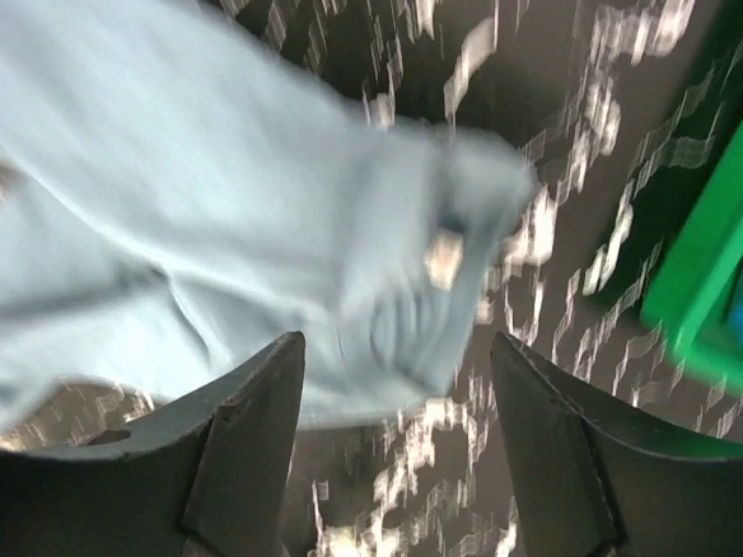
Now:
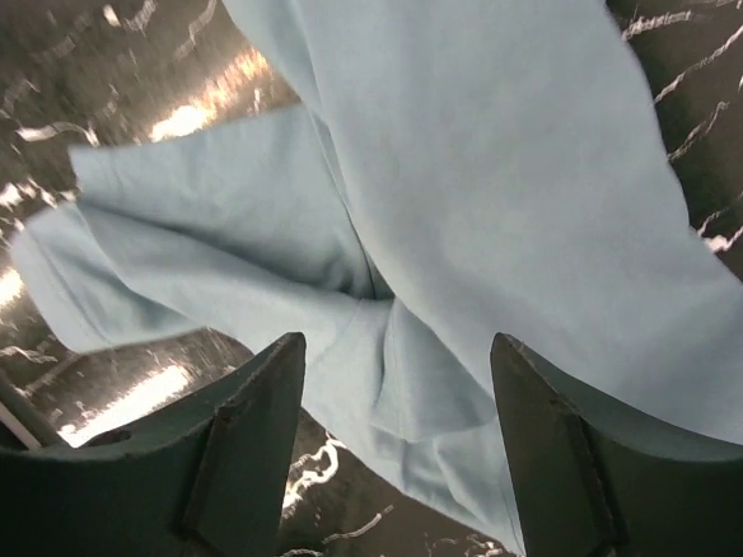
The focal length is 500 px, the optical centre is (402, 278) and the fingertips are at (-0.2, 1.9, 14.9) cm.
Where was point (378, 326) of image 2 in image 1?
[166, 300]
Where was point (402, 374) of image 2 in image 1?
[205, 325]
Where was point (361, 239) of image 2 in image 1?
[131, 248]
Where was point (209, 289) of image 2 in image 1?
[30, 344]
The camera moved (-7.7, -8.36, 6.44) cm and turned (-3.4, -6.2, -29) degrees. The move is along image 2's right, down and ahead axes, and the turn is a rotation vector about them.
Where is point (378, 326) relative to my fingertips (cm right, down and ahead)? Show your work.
Match in image 1: (166, 300)
Lens distortion: small
Without the rotation = (166, 300) rotated by (3.4, 6.2, 29) degrees = (251, 171)
Disparity in y = 171 - 326 = -155 px
Pixels from centre = 171 - 278 = -107 px
Depth = (focal length * move down - pixels from centre * move ahead) / disparity = (500 * (-8.36) - (-107) * 6.44) / (-155) = (-4180 - (-689.08)) / (-155) = -3490.92 / (-155) = 22.5 cm
Right of the camera = (x - centre x) * depth / focal length = (378 - 402) * 22.5 / 500 = -1.1 cm
Down from the camera = (y - centre y) * depth / focal length = (326 - 278) * 22.5 / 500 = 2.2 cm
Offset = (right, down, depth) - fingertips = (-1.1, 2.2, 22.5) - (-0.2, 1.9, 14.9) = (-0.9, 0.3, 7.6) cm
Between the fingers? no
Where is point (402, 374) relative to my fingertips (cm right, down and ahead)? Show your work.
Match in image 1: (205, 325)
Lens distortion: small
Without the rotation = (205, 325) rotated by (3.4, 6.2, 29) degrees = (272, 211)
Disparity in y = 211 - 374 = -163 px
Pixels from centre = 211 - 278 = -67 px
Depth = (focal length * move down - pixels from centre * move ahead) / disparity = (500 * (-8.36) - (-67) * 6.44) / (-163) = (-4180 - (-431.48)) / (-163) = -3748.52 / (-163) = 23.0 cm
Right of the camera = (x - centre x) * depth / focal length = (402 - 402) * 23.0 / 500 = 0.0 cm
Down from the camera = (y - centre y) * depth / focal length = (374 - 278) * 23.0 / 500 = 4.4 cm
Offset = (right, down, depth) - fingertips = (0.0, 4.4, 23.0) - (-0.2, 1.9, 14.9) = (0.2, 2.5, 8.1) cm
Between the fingers? no
